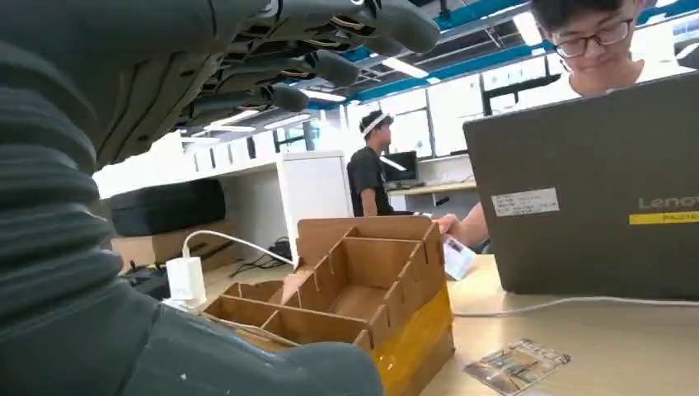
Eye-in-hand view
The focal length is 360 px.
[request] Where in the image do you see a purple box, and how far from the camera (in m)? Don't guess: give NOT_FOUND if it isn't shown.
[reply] NOT_FOUND
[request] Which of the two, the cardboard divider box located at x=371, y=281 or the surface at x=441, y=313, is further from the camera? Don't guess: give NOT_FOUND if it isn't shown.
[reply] the cardboard divider box located at x=371, y=281
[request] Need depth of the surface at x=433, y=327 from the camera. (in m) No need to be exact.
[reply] 0.31 meters
